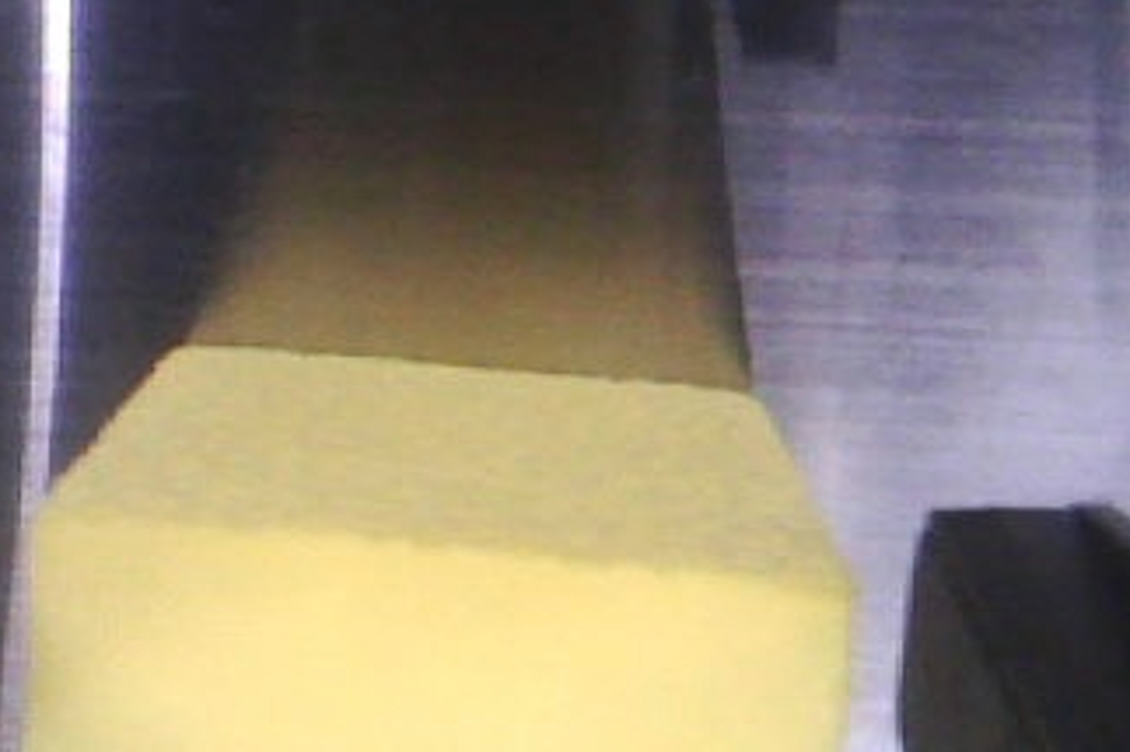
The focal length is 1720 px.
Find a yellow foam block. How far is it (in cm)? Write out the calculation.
Position in the image: (439, 673)
Edges: (34, 699), (838, 730)
Apparent span = √((838 − 34)² + (730 − 699)²) = 805 px
True span ≈ 5.6 cm
Depth = focal length × true span ÷ apparent span = 1720 × 5.6 ÷ 805 = 12.0 cm
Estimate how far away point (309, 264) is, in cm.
18.2
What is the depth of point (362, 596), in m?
0.121
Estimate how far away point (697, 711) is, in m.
0.118
